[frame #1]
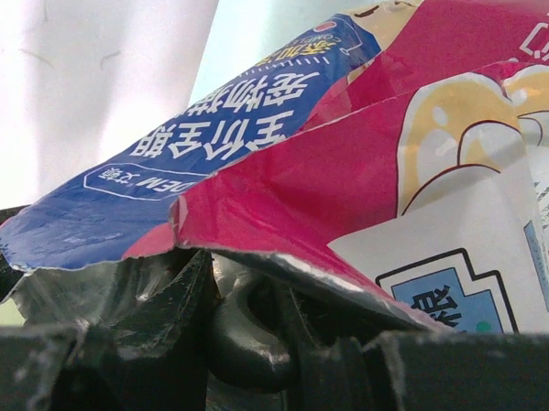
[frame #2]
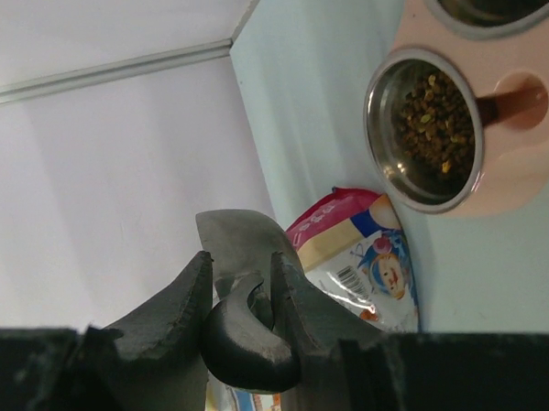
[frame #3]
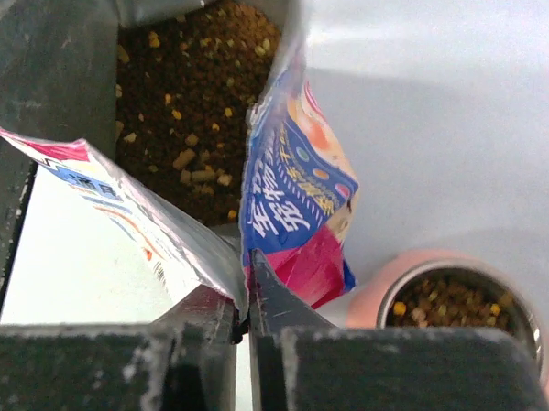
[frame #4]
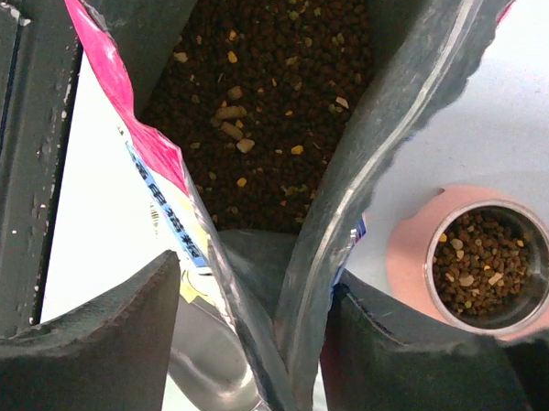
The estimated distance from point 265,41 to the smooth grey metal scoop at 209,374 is 323 millimeters.
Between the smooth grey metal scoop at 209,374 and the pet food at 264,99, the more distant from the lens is the smooth grey metal scoop.
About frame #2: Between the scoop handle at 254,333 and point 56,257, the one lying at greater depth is point 56,257.
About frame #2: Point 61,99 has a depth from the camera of 798 millimeters.
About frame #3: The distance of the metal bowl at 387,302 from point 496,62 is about 317 millimeters.
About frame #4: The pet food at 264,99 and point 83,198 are 212 millimeters apart.
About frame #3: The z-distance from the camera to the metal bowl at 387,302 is 335 millimeters.
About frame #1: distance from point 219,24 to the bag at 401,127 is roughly 504 millimeters
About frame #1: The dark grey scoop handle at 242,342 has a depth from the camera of 90 millimeters.
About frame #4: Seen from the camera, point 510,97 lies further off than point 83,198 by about 65 millimeters.
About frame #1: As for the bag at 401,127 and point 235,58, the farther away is point 235,58.
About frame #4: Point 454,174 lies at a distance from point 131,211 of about 349 millimeters.
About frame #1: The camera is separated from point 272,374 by 84 millimeters.
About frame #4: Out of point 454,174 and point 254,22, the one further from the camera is point 454,174.
